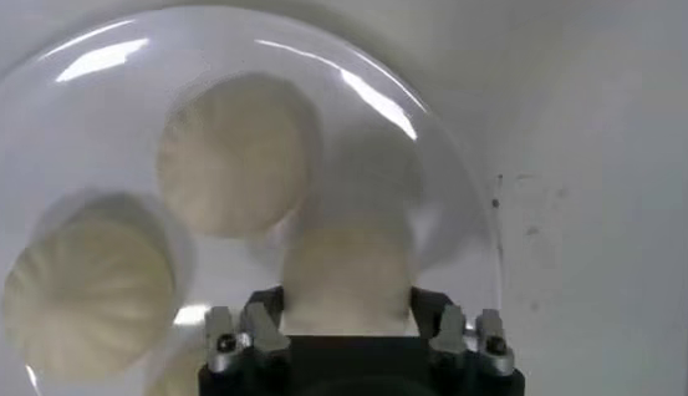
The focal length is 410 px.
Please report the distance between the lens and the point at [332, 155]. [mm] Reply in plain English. Around 244mm.
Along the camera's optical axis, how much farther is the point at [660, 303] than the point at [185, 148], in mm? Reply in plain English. Close to 61mm.
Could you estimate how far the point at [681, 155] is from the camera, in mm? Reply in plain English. It's 291mm away.
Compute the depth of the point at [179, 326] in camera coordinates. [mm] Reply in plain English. That's 236mm.
